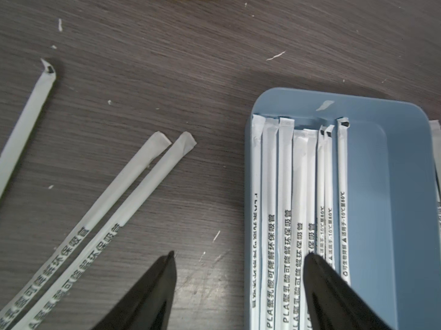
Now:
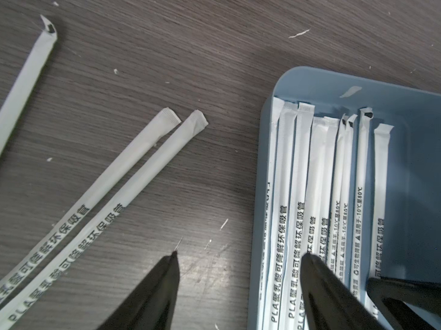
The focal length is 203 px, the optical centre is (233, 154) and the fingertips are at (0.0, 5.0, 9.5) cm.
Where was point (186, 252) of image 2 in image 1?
[182, 265]
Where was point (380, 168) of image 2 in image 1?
[360, 173]
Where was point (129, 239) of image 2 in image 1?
[127, 257]
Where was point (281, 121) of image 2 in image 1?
[264, 135]
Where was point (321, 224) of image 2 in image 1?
[308, 229]
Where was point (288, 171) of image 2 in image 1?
[273, 182]
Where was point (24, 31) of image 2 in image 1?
[26, 73]
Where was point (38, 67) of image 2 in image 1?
[39, 104]
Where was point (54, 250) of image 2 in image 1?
[57, 272]
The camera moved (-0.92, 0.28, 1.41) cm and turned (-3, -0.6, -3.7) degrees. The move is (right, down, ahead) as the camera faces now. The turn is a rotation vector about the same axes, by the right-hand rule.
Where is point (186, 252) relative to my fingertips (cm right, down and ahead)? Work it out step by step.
In image 1: (182, 265)
Lens distortion: small
Corrected for the turn = (182, 265) rotated by (3, 0.6, 3.7) degrees = (179, 248)
Shift in x = 179 - 186 = -7 px, too small to triangulate
Depth ~ 16.0 cm
Right of the camera ~ -3.7 cm
Down from the camera ~ 7.3 cm
Offset = (right, down, depth) - fingertips = (-3.7, 7.3, 16.0) - (0.0, 5.0, 9.5) = (-3.7, 2.3, 6.5) cm
Between the fingers? no
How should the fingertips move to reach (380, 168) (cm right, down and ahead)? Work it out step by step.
In image 1: (360, 173)
Lens distortion: small
Corrected for the turn = (360, 173) rotated by (3, 0.6, 3.7) degrees = (361, 171)
Shift in x = 361 - 380 = -19 px
Pixels from centre = 361 - 233 = 128 px
Depth = (focal length * move right - pixels from centre * move ahead) / shift = (203 * (-0.92) - 128 * 1.41) / (-19) = (-186.76 - 180.48) / (-19) = -367.24 / (-19) = 19.3 cm
Right of the camera = (x - centre x) * depth / focal length = (380 - 233) * 19.3 / 203 = 14.0 cm
Down from the camera = (y - centre y) * depth / focal length = (168 - 154) * 19.3 / 203 = 1.3 cm
Offset = (right, down, depth) - fingertips = (14.0, 1.3, 19.3) - (0.0, 5.0, 9.5) = (14.0, -3.7, 9.8) cm
Between the fingers? no
